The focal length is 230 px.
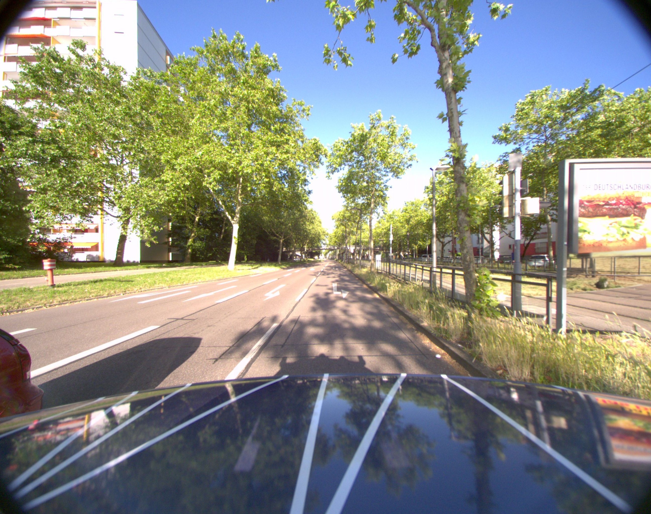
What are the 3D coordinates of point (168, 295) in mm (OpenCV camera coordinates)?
(-7725, 1751, 11165)

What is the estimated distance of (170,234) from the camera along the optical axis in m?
36.2

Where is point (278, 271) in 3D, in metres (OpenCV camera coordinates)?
(-5.84, 1.46, 27.83)

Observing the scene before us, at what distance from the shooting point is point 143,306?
8.67 meters

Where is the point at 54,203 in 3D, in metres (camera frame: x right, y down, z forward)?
(-16.03, -3.28, 13.46)

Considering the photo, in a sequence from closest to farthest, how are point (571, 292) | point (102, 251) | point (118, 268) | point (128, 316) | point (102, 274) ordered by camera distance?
point (571, 292)
point (128, 316)
point (102, 274)
point (118, 268)
point (102, 251)

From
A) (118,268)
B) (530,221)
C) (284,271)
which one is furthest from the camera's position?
(284,271)

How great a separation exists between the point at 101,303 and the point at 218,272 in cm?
1085

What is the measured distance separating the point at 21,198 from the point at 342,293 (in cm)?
2109

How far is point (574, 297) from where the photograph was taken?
125 inches

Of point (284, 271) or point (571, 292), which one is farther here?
point (284, 271)

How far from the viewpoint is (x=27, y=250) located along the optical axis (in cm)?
1498

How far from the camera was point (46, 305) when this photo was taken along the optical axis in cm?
812

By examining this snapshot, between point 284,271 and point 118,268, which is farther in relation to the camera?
point 284,271

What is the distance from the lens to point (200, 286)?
47.2ft

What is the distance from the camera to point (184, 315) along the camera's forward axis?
7.18 metres

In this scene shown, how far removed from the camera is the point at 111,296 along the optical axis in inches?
403

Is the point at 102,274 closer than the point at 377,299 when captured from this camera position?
No

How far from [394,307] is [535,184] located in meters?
22.9

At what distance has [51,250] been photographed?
17322mm

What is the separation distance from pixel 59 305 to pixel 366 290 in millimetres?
12000

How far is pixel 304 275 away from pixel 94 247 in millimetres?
37323

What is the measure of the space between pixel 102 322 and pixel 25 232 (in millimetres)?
14585
